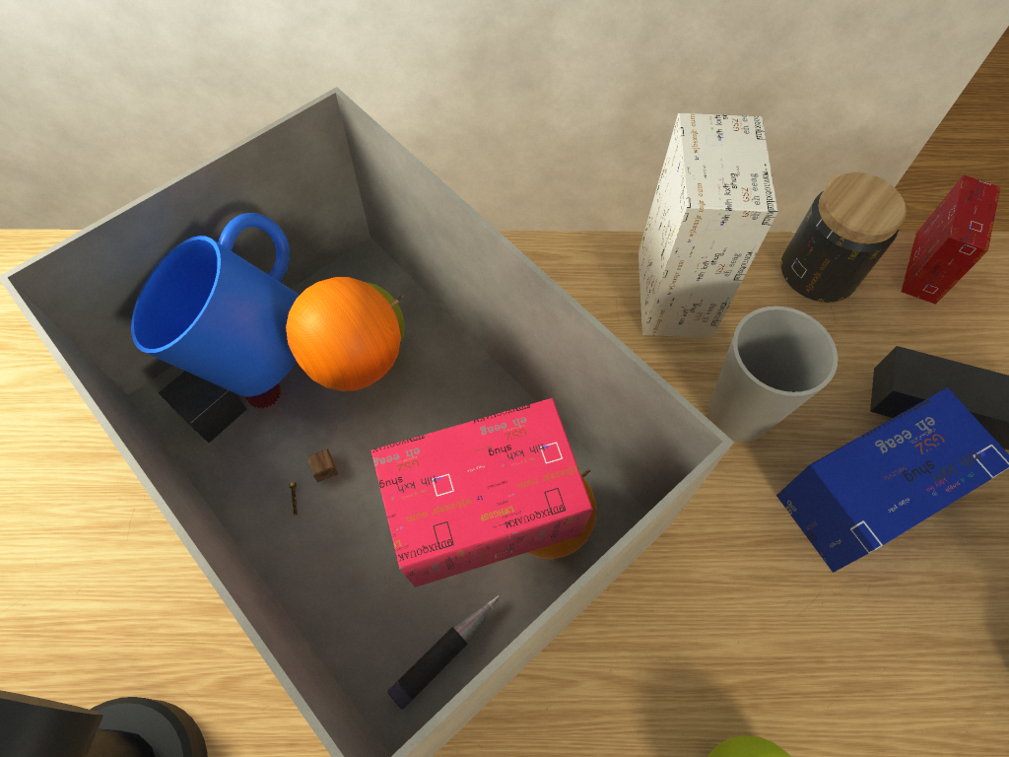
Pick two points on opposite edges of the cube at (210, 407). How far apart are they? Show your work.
Real size ≈ 5.4 cm
Endpoints: (178, 375), (228, 425)
Size in pixels = √((228 − 178)² + (425 − 375)²) = 71 px
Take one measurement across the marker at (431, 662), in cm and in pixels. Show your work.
Real size ≈ 9.7 cm
Endpoints: (394, 700), (498, 596)
Size in pixels = √((498 − 394)² + (700 − 596)²) = 147 px
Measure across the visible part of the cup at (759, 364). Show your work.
Real size ≈ 7.0 cm
Endpoints: (734, 332), (795, 409)
Size in pixels = √((795 − 734)² + (409 − 332)²) = 98 px
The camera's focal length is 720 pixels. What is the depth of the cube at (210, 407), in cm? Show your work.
Depth = focal length × real size / size in pixels = 720 × 5.4 / 71 = 54.8 cm
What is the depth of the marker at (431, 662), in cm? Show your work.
Depth = focal length × real size / size in pixels = 720 × 9.7 / 147 = 47.5 cm
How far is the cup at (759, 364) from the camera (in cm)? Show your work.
Depth = focal length × real size / size in pixels = 720 × 7.0 / 98 = 51.4 cm
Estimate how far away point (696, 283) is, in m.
0.562
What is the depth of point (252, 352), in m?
0.501
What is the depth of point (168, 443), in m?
0.579
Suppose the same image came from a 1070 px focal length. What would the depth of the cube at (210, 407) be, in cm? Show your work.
Depth = focal length × real size / size in pixels = 1070 × 5.4 / 71 = 81.4 cm
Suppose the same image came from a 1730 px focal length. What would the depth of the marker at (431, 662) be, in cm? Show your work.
Depth = focal length × real size / size in pixels = 1730 × 9.7 / 147 = 114.2 cm
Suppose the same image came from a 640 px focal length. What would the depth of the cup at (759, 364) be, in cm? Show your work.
Depth = focal length × real size / size in pixels = 640 × 7.0 / 98 = 45.7 cm
